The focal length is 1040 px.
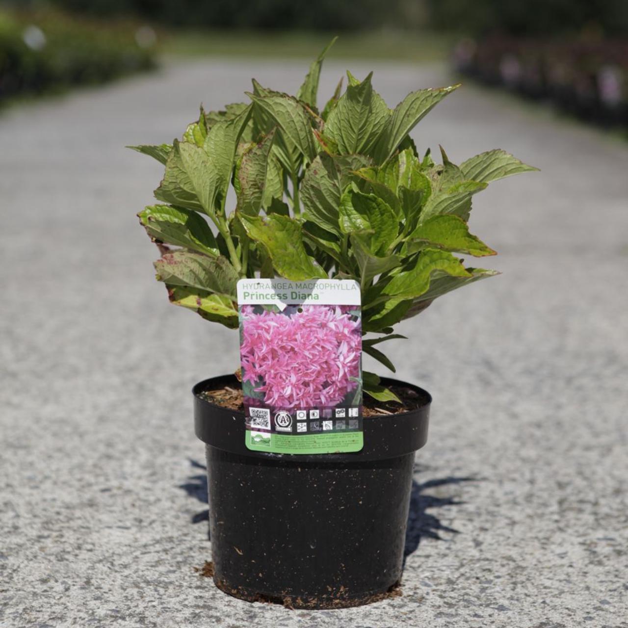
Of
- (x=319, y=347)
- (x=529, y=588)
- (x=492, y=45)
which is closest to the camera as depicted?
(x=319, y=347)

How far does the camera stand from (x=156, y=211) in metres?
2.36

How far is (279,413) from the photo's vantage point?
2184 millimetres

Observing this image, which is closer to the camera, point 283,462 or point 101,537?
point 283,462

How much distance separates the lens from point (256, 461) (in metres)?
2.29

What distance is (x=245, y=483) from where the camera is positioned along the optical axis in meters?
2.33

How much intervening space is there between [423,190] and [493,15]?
41.7 meters

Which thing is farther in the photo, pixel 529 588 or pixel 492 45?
pixel 492 45

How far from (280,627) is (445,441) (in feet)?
5.08

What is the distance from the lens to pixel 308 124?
2.35 m

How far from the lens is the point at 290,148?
2457 mm

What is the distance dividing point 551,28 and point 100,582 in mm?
42988

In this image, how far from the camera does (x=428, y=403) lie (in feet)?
8.02

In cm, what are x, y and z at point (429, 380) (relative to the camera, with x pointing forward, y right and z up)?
(447, 50, -29)

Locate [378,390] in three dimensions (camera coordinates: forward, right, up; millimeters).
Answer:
(2387, 149, -177)

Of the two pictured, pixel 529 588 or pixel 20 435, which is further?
pixel 20 435

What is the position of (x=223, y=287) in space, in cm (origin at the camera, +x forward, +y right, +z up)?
(236, -21, 6)

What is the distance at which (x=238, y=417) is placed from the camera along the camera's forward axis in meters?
2.25

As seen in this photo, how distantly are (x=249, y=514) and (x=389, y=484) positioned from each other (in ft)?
1.06

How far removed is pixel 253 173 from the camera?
231cm

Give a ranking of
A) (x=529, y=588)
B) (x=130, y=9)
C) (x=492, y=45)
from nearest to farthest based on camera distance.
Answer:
(x=529, y=588)
(x=492, y=45)
(x=130, y=9)

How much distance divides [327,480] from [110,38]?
80.6 feet

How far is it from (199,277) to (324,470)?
1.67 feet
